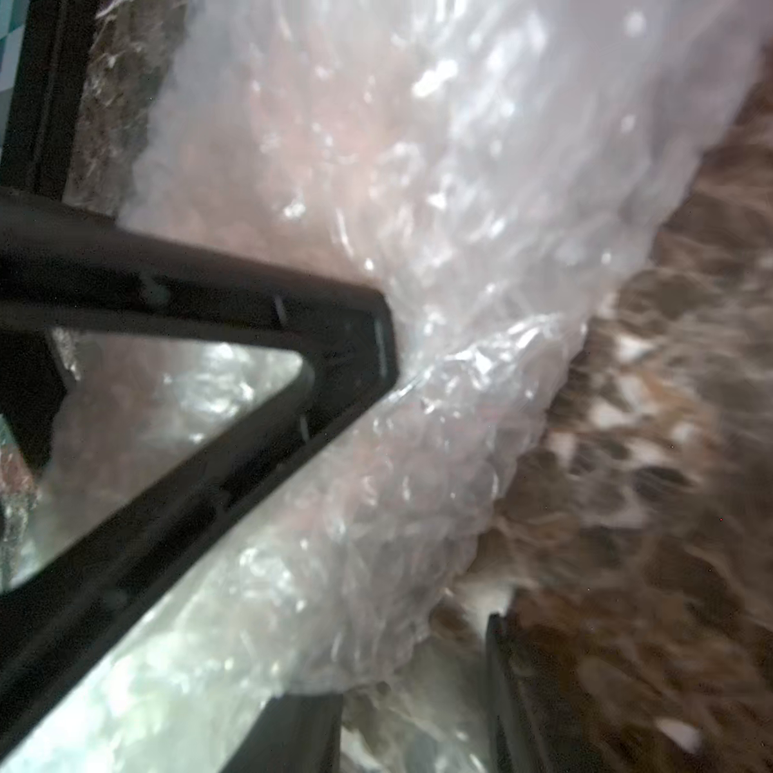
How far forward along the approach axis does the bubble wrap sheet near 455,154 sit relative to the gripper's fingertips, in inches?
That'd be 0.5 in.

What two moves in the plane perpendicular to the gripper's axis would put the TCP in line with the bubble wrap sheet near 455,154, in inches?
It's 0.3 in right and 3.5 in up in the gripper's frame.

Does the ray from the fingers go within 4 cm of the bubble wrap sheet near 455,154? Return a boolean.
False

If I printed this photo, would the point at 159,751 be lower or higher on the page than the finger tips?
In the photo, the point at 159,751 appears lower than the finger tips.

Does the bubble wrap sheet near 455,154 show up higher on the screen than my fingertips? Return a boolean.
True.

